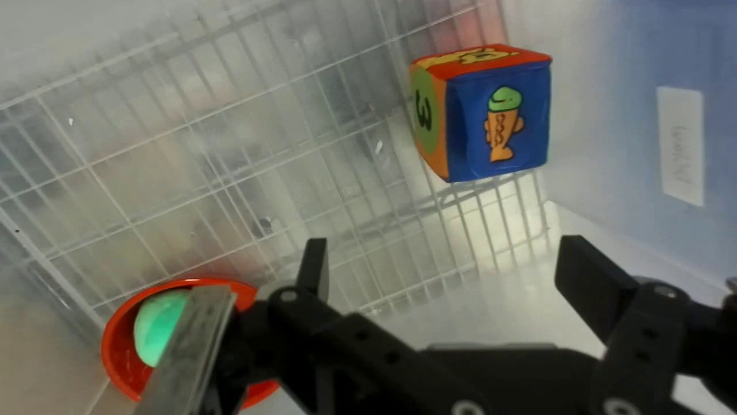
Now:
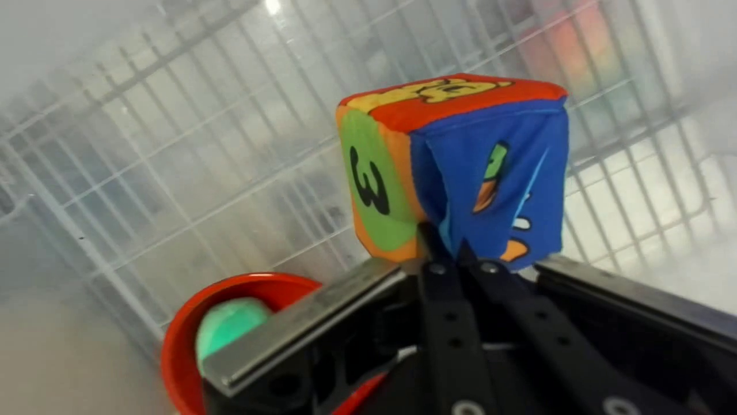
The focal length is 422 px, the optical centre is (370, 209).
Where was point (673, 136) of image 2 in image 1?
[529, 181]
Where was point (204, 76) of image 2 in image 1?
[152, 99]
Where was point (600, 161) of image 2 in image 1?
[476, 195]
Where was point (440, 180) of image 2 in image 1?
moved
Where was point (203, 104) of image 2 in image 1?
[149, 122]
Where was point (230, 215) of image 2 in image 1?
[169, 218]
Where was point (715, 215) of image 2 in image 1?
[548, 239]
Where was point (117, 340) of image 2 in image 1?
[53, 321]
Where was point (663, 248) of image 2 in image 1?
[511, 260]
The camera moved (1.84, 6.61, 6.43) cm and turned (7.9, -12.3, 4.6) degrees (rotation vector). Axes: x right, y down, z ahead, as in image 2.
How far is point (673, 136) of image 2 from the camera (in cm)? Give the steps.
In image 1: (529, 181)
Lens distortion: small
Without the rotation = (529, 181) rotated by (-7.9, 12.3, -4.6) degrees = (642, 222)
Disparity in y = 222 - 136 = 86 px
Pixels from centre = 222 - 209 = 13 px
Depth = (focal length * move down - pixels from centre * move ahead) / disparity = (422 * 6.61 - 13 * 6.43) / 86 = (2789.42 - 83.59) / 86 = 2705.83 / 86 = 31.5 cm
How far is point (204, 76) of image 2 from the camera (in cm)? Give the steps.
In image 1: (152, 99)
Lens distortion: small
Without the rotation = (152, 99) rotated by (-7.9, 12.3, -4.6) degrees = (255, 178)
Disparity in y = 178 - 76 = 102 px
Pixels from centre = 178 - 209 = -31 px
Depth = (focal length * move down - pixels from centre * move ahead) / disparity = (422 * 6.61 - (-31) * 6.43) / 102 = (2789.42 - (-199.33)) / 102 = 2988.75 / 102 = 29.3 cm
